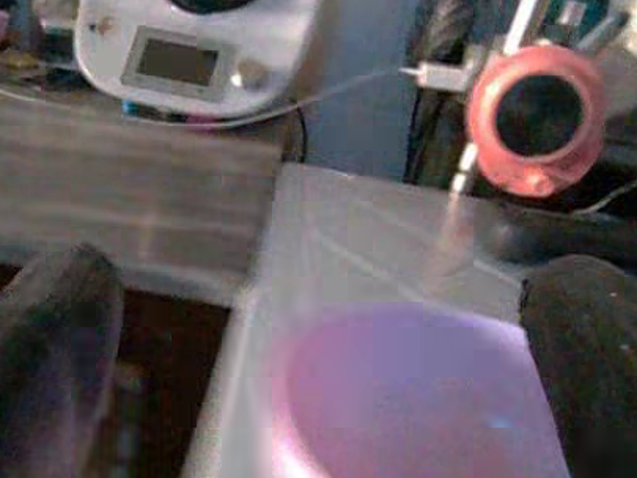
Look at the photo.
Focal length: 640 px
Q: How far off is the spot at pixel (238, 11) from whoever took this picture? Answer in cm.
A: 74.0 cm
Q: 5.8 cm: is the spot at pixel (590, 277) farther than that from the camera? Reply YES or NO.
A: YES
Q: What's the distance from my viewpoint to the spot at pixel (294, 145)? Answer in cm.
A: 77.8 cm
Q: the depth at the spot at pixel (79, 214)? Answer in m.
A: 0.427 m
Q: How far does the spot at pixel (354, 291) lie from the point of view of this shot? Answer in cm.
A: 40.0 cm
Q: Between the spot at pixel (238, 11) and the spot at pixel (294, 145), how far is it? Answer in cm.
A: 16.9 cm
